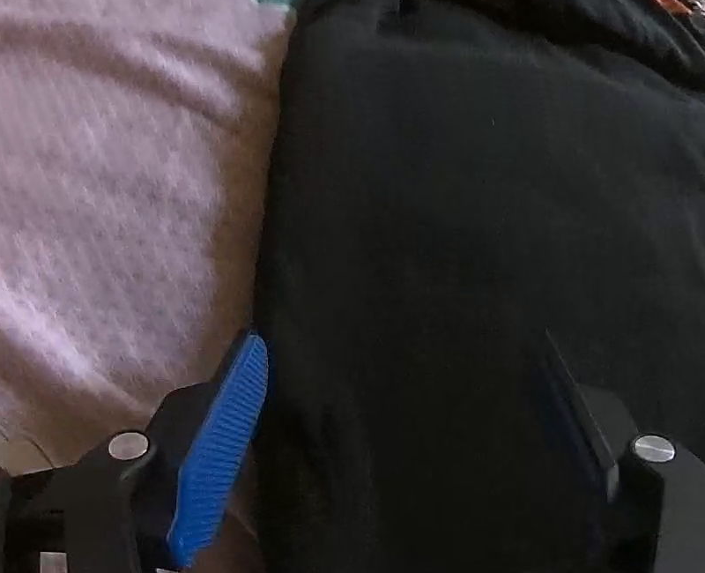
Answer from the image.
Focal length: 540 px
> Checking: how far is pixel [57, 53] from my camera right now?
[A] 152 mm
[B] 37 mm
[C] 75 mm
A
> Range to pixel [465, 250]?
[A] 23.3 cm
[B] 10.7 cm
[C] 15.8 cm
C
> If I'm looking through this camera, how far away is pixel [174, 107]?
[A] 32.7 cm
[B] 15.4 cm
B
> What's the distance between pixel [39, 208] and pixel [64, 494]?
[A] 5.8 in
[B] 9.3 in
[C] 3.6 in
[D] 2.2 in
C
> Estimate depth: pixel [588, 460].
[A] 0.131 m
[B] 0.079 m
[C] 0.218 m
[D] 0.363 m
B
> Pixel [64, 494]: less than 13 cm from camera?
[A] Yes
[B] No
A
